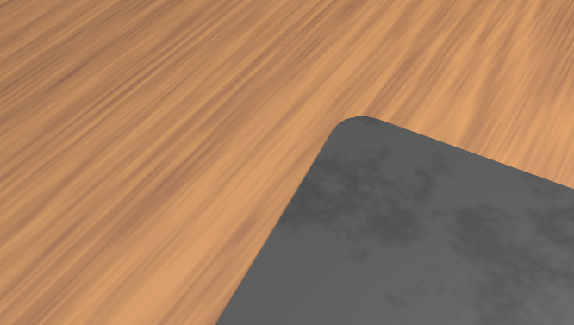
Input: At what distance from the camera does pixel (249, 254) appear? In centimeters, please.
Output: approximately 15.2 cm
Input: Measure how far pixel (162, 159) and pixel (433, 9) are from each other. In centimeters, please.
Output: approximately 13.7 cm
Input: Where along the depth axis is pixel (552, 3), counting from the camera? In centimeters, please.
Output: approximately 22.8 cm
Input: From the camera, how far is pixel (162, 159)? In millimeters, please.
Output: approximately 175 mm
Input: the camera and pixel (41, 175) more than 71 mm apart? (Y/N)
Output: Y
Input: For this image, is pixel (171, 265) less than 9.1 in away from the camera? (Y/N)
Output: Y
